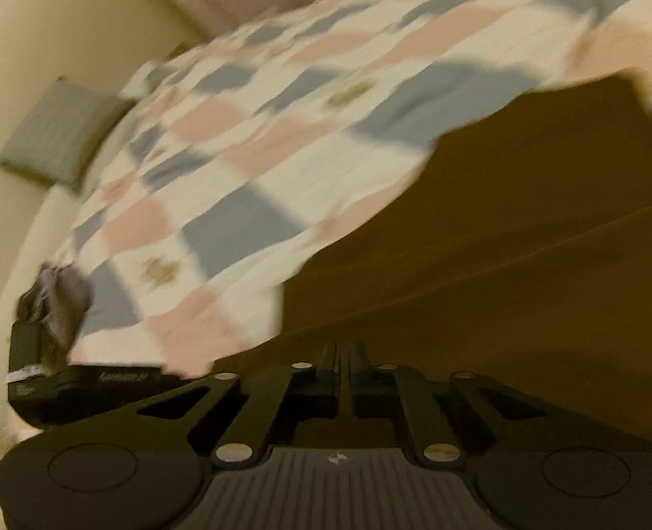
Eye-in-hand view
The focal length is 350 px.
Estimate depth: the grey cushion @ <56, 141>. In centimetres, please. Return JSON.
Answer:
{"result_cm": 85.1}
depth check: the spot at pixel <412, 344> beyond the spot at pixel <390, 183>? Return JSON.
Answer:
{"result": false}
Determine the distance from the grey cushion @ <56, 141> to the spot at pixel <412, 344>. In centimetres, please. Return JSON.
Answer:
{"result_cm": 122.4}
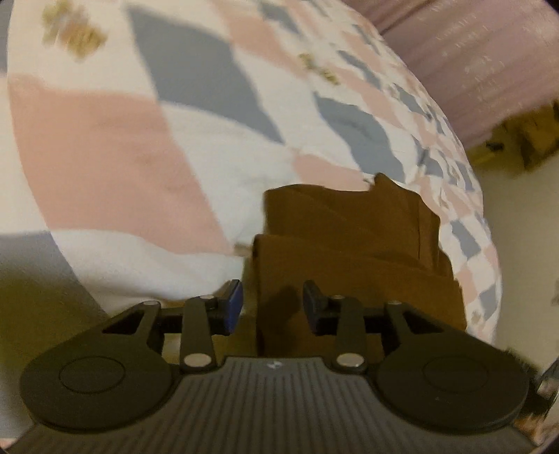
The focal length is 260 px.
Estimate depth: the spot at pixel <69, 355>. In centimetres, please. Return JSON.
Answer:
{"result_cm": 5.0}
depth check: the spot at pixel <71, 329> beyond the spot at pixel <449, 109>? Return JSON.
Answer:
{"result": false}
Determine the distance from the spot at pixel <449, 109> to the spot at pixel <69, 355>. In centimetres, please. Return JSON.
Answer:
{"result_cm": 192.3}
